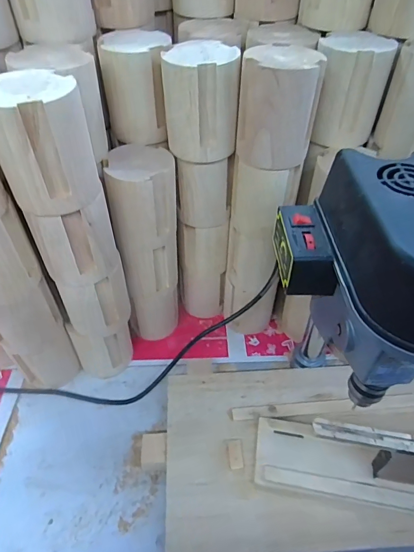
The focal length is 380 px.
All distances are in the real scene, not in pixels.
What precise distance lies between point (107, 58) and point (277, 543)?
535 mm

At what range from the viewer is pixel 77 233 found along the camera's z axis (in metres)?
0.38

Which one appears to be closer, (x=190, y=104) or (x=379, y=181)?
(x=379, y=181)

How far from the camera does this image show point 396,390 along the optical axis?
0.52 metres

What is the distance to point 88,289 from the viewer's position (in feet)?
1.40

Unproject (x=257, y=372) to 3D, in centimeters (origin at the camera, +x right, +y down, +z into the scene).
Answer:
(7.1, 13.5, 53.4)

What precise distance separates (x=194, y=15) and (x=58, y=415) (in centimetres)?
54.3

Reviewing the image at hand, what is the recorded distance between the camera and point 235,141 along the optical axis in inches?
16.71

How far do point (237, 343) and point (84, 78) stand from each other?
0.42 meters

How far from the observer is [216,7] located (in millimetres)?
455

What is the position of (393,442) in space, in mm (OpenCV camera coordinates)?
(188, 168, 382)

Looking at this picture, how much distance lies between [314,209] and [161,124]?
0.20m

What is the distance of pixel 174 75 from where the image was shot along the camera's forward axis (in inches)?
14.44

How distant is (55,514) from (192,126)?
18.15 inches

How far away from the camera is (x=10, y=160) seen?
31.0cm

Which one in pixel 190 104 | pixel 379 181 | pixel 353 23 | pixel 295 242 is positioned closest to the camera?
pixel 379 181

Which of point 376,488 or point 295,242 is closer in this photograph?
point 295,242

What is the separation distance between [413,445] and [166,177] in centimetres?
37.2

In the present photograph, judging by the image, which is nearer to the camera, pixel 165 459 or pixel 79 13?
pixel 79 13

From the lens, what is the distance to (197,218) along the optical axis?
0.49m

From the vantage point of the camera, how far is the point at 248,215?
467mm

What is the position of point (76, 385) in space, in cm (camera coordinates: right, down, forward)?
(-19.0, 16.0, 55.1)

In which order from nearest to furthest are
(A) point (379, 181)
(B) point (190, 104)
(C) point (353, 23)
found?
1. (A) point (379, 181)
2. (B) point (190, 104)
3. (C) point (353, 23)
